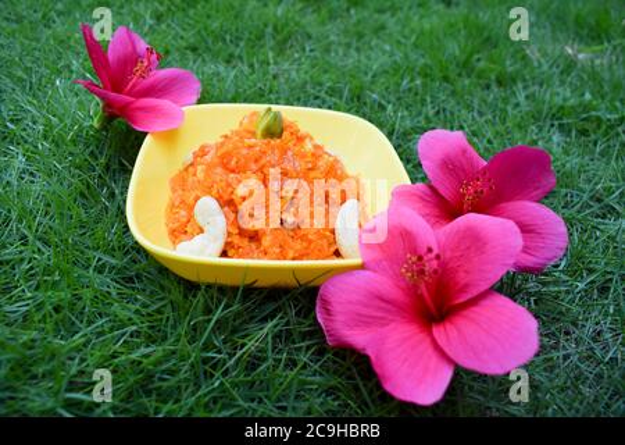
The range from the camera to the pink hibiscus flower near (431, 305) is 38.9 centimetres.
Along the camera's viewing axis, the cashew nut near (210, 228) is 42.0 centimetres out.
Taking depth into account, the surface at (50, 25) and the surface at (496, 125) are 27.9 centimetres apart.
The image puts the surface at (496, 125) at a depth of 56.6 centimetres.
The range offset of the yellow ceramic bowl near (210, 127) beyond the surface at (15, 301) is 7.8 centimetres.
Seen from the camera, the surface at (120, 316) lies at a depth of 40.9 centimetres.
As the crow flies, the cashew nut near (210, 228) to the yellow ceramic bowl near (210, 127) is 8.9 centimetres.
